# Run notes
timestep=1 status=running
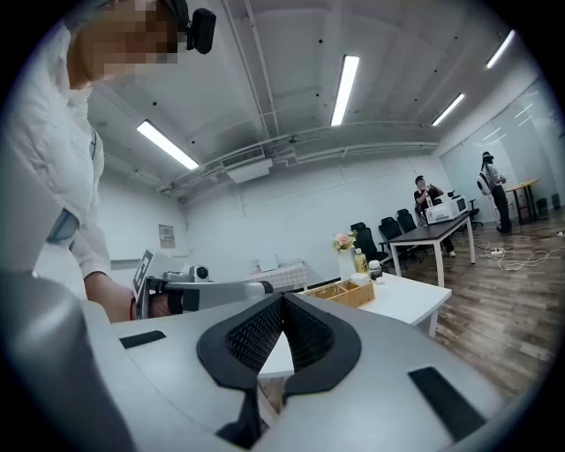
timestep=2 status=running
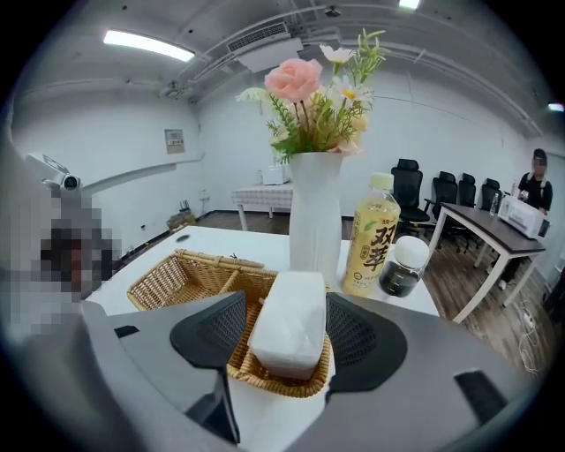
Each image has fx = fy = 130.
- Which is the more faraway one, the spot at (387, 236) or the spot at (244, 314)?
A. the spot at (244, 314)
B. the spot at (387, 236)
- B
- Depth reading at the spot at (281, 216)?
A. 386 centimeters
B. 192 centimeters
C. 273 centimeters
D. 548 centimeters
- C
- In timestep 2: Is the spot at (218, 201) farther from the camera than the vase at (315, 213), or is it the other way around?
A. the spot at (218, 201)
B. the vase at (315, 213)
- A
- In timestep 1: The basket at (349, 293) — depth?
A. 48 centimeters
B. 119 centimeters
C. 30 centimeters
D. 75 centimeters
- A
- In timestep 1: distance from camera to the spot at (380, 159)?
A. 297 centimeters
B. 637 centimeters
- A
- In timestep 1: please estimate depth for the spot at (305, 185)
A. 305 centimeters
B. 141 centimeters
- A
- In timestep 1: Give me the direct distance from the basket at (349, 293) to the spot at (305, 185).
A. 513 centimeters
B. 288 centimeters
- B
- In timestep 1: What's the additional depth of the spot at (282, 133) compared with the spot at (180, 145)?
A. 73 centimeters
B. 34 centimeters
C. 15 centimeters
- A
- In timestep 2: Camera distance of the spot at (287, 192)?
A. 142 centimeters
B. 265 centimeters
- A
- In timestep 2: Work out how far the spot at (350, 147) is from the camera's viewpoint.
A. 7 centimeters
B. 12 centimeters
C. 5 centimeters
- B
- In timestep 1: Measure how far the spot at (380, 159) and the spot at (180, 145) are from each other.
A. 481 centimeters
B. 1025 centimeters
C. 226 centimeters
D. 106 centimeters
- A
